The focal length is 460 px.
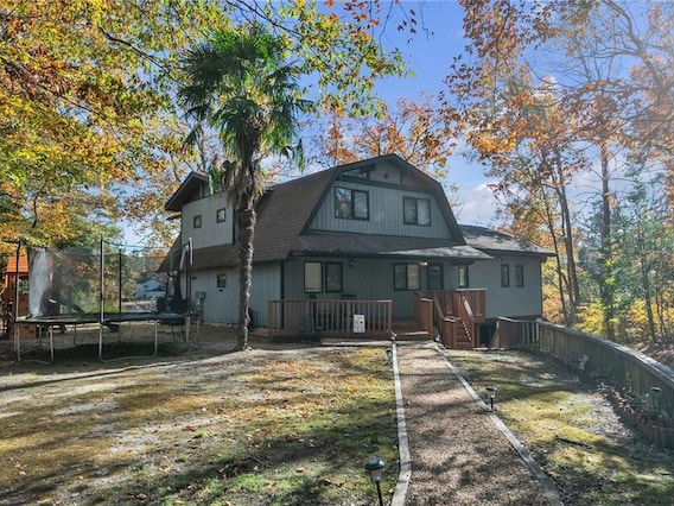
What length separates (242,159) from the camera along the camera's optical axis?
11497 mm

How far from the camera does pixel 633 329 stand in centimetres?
1916

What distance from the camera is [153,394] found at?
7163 mm

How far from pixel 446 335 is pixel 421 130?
49.0ft

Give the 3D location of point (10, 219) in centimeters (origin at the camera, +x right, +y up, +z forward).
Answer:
(-1297, 134, 1844)

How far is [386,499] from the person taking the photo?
370 cm

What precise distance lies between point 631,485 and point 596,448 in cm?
103

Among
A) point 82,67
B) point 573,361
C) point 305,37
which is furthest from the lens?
point 573,361

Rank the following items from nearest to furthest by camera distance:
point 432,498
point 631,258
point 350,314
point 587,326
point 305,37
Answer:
point 432,498, point 305,37, point 350,314, point 631,258, point 587,326

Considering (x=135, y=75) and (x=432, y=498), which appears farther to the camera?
(x=135, y=75)

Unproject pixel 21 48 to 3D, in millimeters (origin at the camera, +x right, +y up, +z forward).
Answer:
(-5153, 3348, 7601)

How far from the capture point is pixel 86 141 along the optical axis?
368 inches

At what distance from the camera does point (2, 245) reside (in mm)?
17064

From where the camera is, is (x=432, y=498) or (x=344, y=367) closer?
(x=432, y=498)

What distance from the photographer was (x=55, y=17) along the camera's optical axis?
27.2 feet

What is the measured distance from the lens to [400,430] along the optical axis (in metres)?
5.38

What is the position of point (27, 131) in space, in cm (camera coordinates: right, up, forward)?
(-595, 234, 895)

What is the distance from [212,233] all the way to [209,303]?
3042mm

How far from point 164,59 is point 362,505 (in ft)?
26.4

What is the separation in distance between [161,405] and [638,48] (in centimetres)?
1256

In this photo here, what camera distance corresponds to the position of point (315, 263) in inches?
651

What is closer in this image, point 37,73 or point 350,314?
point 37,73

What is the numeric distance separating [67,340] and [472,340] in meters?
12.6
